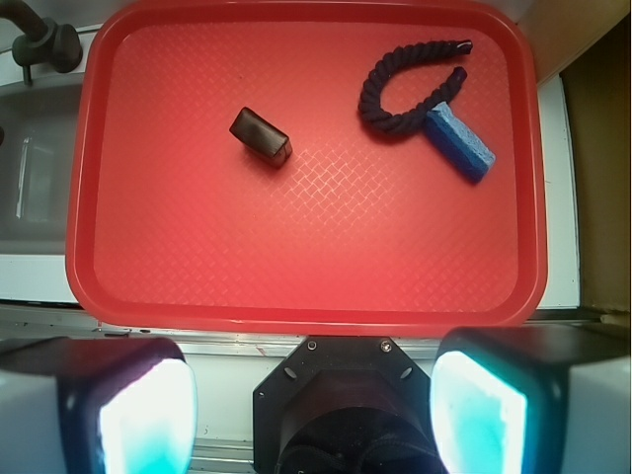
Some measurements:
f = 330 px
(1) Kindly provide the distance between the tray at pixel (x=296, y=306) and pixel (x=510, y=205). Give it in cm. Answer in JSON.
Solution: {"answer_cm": 20.4}
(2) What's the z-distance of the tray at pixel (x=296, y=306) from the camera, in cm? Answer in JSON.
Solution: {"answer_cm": 27.9}
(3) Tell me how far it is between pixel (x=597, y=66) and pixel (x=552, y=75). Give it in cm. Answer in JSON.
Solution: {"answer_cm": 3.8}
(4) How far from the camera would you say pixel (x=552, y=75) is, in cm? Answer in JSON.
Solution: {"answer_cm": 25.8}
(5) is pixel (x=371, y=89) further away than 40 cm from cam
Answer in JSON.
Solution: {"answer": false}
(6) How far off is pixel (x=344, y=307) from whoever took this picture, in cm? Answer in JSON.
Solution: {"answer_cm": 27.7}
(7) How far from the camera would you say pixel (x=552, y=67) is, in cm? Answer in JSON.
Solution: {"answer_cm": 25.3}
